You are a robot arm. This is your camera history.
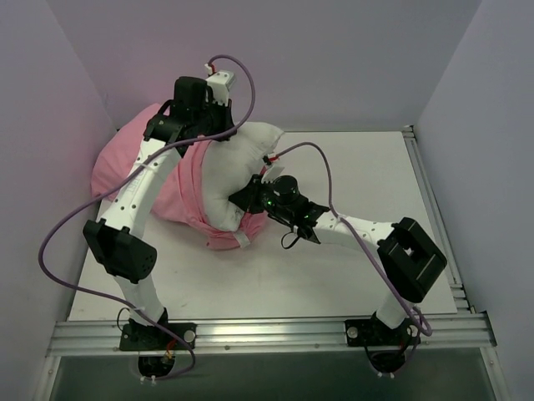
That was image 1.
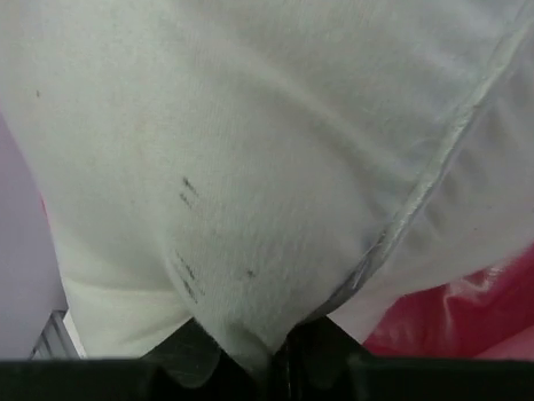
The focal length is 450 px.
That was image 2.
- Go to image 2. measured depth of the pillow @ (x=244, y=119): 8.6 cm
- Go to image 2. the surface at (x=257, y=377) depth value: 9.0 cm
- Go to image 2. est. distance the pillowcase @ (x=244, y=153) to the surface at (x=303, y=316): 3.8 cm
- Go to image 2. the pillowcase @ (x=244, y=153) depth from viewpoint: 8.5 cm
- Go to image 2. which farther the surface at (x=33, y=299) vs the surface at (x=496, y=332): The surface at (x=33, y=299)
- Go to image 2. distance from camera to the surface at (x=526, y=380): 3.2 cm
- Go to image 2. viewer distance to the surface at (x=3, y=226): 56.8 cm
